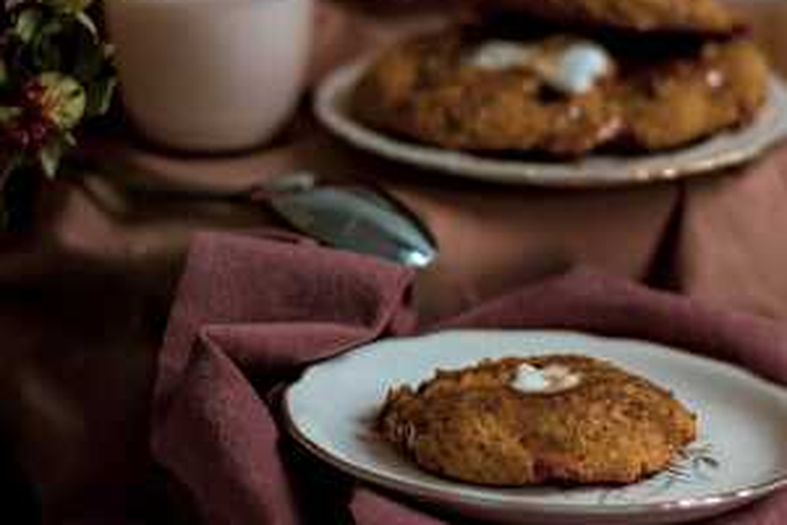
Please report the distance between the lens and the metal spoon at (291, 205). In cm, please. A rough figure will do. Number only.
96
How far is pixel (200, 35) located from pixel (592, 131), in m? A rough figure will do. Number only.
0.16
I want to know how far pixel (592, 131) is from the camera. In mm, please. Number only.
959
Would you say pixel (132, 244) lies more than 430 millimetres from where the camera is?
yes
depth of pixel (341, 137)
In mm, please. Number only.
1012
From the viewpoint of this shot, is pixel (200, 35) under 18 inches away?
no
